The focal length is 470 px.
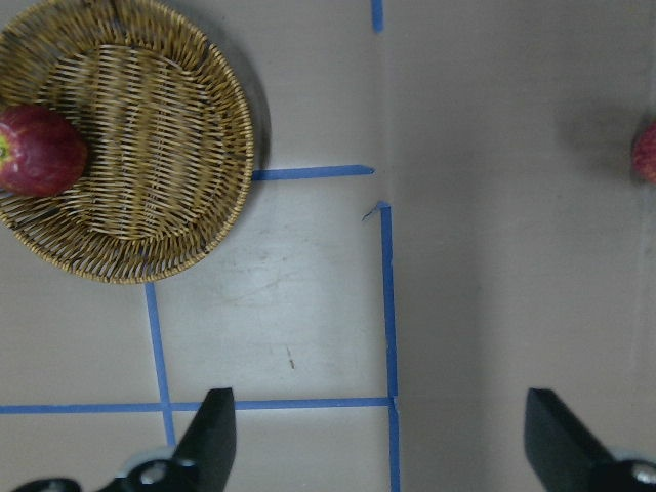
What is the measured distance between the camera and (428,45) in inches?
16.54

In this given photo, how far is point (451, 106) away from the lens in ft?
1.410

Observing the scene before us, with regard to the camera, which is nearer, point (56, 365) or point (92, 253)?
point (92, 253)

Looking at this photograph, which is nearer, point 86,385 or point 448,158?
point 448,158

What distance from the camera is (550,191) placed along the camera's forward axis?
440 millimetres

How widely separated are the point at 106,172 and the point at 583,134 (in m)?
0.444

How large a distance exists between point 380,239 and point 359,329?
9.5 centimetres

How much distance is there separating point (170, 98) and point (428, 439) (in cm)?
42.4

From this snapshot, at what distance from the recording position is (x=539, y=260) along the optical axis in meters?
0.454

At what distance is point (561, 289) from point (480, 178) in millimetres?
135

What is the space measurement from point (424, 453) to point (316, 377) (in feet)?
0.466

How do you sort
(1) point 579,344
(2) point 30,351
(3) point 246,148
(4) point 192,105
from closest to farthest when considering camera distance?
(3) point 246,148 → (4) point 192,105 → (1) point 579,344 → (2) point 30,351

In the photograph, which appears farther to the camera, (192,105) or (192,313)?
(192,313)

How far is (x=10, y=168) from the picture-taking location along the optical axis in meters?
0.376

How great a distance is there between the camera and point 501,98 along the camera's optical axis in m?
0.426

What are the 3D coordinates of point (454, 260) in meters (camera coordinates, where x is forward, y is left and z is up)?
(0.458, -0.118, -0.015)

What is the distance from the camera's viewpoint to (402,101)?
16.97 inches

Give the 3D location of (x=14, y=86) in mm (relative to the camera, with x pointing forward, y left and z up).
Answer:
(418, 282, 140)

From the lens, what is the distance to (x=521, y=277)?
0.458 m

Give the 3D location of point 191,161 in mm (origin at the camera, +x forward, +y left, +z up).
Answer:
(445, 133, 78)

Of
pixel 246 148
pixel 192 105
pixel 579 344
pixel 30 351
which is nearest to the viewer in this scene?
pixel 246 148

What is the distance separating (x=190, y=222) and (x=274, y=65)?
16.6 cm

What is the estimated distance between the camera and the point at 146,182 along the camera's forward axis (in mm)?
450
